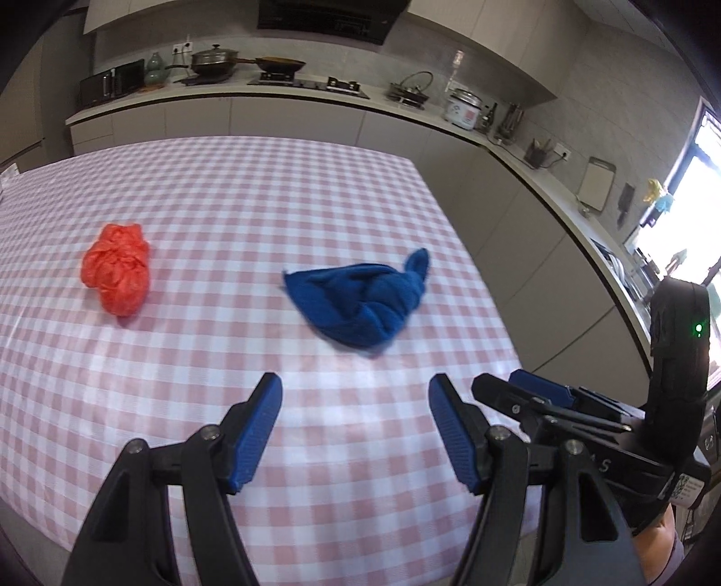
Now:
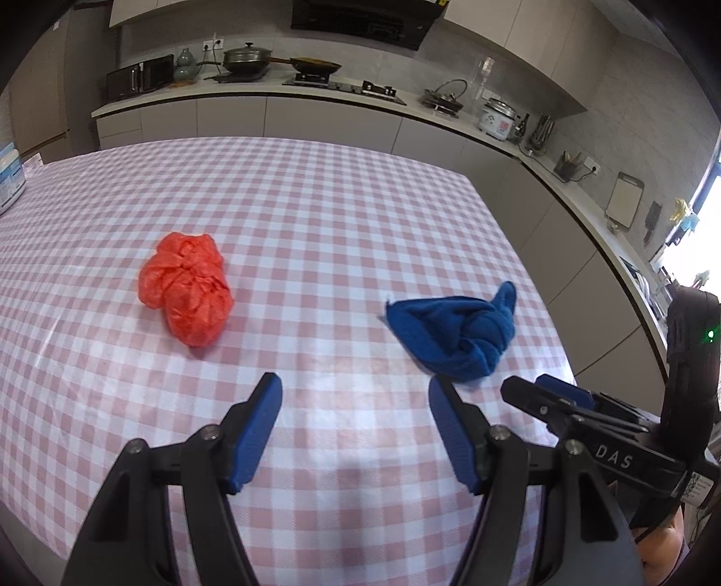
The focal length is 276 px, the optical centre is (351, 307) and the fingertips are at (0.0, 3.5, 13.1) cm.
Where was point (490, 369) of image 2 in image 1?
[388, 333]
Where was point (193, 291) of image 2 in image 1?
[116, 268]
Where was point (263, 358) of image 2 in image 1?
[172, 325]
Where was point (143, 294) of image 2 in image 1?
[82, 275]
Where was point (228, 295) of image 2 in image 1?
[144, 271]
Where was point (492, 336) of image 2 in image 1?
[387, 298]
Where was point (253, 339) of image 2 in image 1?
[166, 309]
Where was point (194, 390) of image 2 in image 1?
[116, 353]
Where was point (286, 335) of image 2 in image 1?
[194, 305]
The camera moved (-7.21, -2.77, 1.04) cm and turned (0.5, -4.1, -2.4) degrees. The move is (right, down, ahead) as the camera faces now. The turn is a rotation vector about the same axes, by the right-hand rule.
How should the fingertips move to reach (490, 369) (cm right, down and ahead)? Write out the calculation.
Same point in image 1: (388, 333)
Lens distortion: too large to triangulate
Depth ≈ 20.7 cm
Right of the camera ≈ 11.7 cm
Down from the camera ≈ 5.2 cm
Offset = (right, down, depth) − fingertips = (11.7, 5.2, 20.7) − (0.0, 3.5, 13.1) = (11.7, 1.7, 7.6) cm
If I closed now, would that point be between the fingertips? no
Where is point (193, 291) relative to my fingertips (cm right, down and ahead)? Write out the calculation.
Same point in image 1: (116, 268)
Lens distortion: too large to triangulate
Depth ≈ 17.2 cm
Right of the camera ≈ -11.2 cm
Down from the camera ≈ -1.1 cm
Offset = (right, down, depth) − fingertips = (-11.2, -1.1, 17.2) − (0.0, 3.5, 13.1) = (-11.2, -4.6, 4.1) cm
If I closed now, would that point be between the fingertips? no
